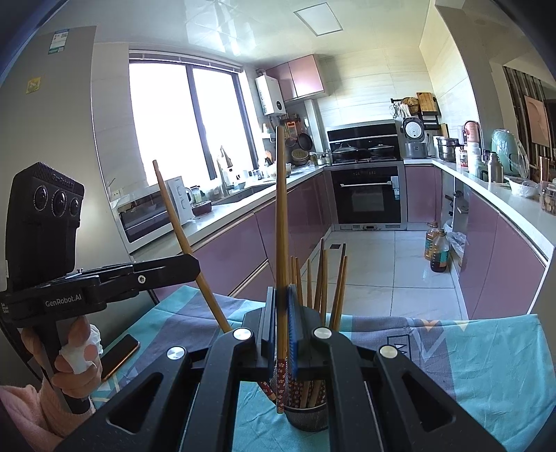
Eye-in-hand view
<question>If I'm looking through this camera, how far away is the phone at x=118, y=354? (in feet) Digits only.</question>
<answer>1.1</answer>
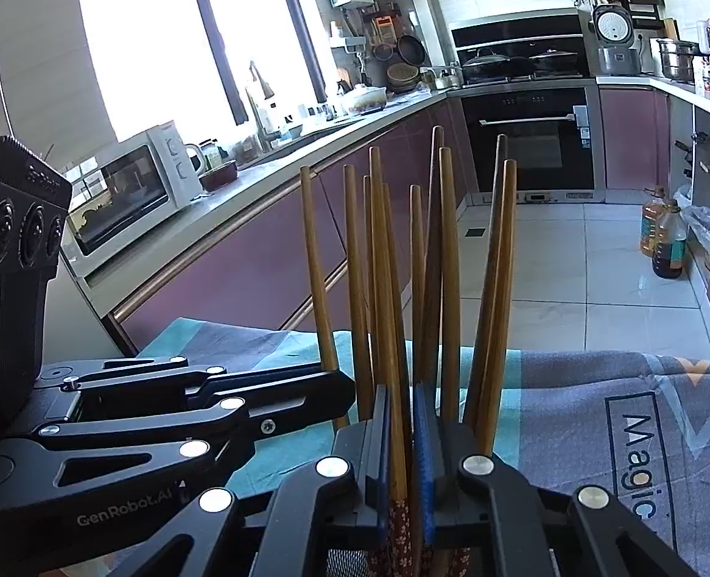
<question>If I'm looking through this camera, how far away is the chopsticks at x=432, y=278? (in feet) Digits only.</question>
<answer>0.4</answer>
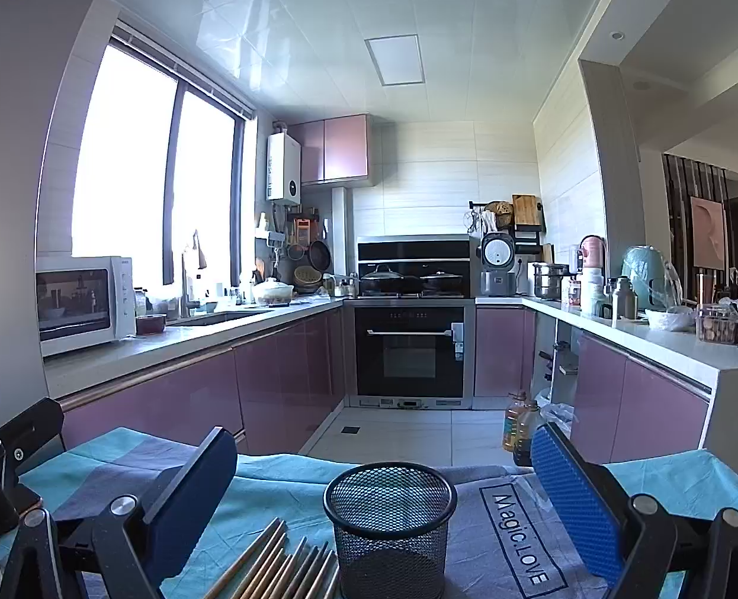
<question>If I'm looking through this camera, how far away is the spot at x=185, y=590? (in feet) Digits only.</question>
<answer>0.6</answer>
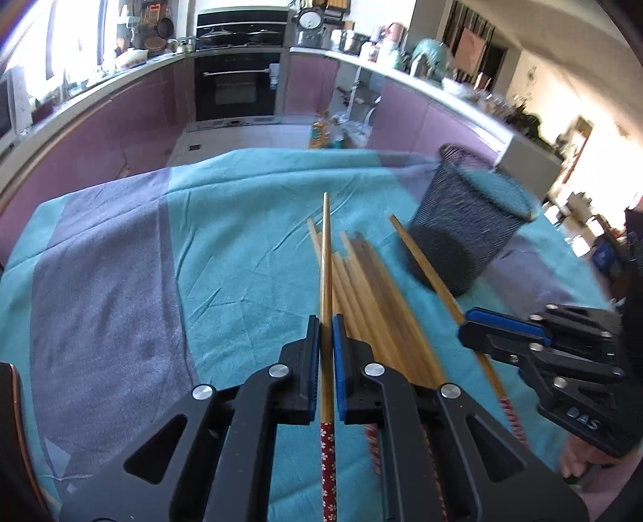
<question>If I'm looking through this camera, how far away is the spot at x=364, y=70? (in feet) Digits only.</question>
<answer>4.0</answer>
